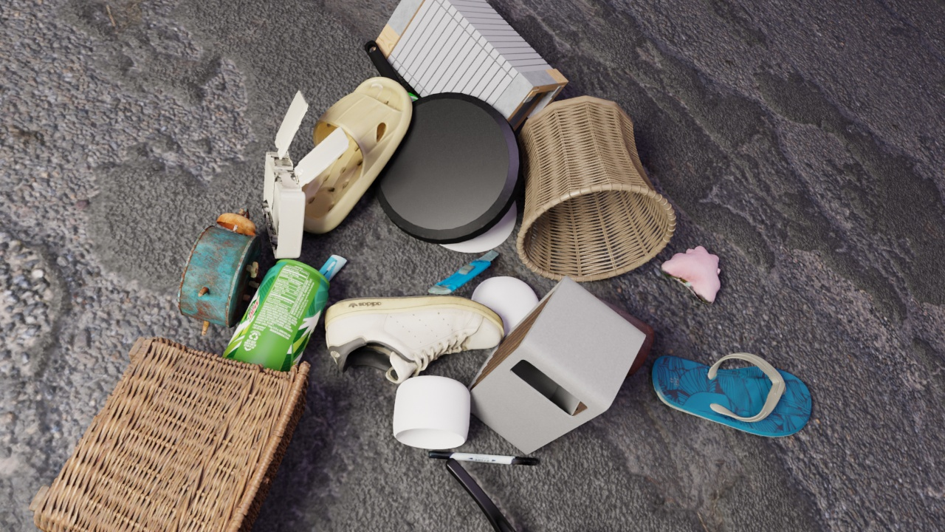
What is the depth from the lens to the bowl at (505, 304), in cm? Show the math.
Edge pixels: (485, 279), (524, 318)
Real size across the view ≈ 8.0 cm
Apparent size = sqrt((524 - 485)^2 + (318 - 279)^2) = 55 px
Focal length ≈ 680 px
Distance from the camera = focal length * real size / apparent size = 680 * 8.0 / 55 = 98.9 cm
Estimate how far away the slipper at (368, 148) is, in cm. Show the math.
Edge pixels: (404, 87), (304, 229)
Real size across the view ≈ 24.2 cm
Apparent size = sqrt((404 - 304)^2 + (229 - 87)^2) = 174 px
Distance from the camera = focal length * real size / apparent size = 680 * 24.2 / 174 = 94.6 cm
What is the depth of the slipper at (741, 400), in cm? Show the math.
Edge pixels: (653, 362), (811, 413)
Real size across the view ≈ 25.4 cm
Apparent size = sqrt((811 - 653)^2 + (413 - 362)^2) = 166 px
Distance from the camera = focal length * real size / apparent size = 680 * 25.4 / 166 = 104.0 cm
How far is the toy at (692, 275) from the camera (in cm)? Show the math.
Edge pixels: (663, 263), (714, 300)
Real size across the view ≈ 10.6 cm
Apparent size = sqrt((714 - 663)^2 + (300 - 263)^2) = 63 px
Distance from the camera = focal length * real size / apparent size = 680 * 10.6 / 63 = 114.4 cm
